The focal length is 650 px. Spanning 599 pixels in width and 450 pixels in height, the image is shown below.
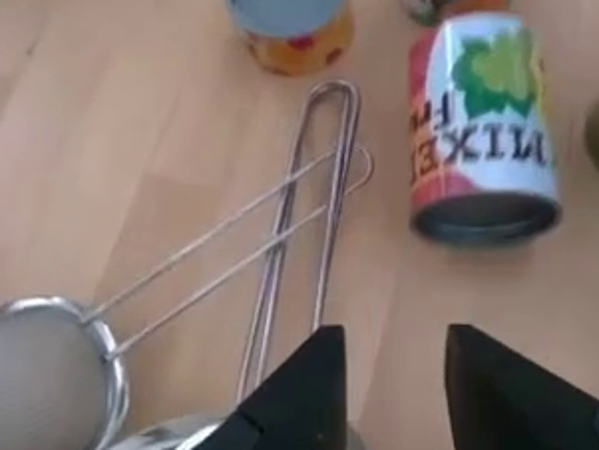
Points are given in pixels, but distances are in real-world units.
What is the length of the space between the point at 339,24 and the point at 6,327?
212mm

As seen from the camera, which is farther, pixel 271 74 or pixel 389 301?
pixel 271 74

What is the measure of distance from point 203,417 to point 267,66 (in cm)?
18.5

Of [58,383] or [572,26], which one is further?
[572,26]

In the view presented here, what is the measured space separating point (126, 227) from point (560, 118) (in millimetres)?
227

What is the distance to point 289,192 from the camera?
0.323 metres

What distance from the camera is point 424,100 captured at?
27.7 cm

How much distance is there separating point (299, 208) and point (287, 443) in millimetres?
259

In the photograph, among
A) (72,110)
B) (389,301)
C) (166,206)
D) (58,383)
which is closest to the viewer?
(58,383)

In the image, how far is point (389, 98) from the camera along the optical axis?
338 millimetres

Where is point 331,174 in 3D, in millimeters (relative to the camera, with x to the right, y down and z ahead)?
(17, -25, 325)

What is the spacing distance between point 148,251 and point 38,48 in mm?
150

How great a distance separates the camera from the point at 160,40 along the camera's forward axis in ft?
1.230

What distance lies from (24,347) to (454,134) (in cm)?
19.9

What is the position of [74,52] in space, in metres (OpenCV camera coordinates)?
(-0.128, -0.098, 0.381)

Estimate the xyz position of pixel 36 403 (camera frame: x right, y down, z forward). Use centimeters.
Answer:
(-10.7, 7.3, 26.6)

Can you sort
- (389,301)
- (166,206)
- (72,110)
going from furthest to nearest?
(72,110) > (166,206) > (389,301)

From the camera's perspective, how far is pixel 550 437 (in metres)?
0.064

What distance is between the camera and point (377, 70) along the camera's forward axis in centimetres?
34.6

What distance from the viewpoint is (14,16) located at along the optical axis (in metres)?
0.398

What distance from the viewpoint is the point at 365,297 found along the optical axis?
300 millimetres

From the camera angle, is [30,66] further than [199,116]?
Yes

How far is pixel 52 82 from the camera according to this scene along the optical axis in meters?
0.375
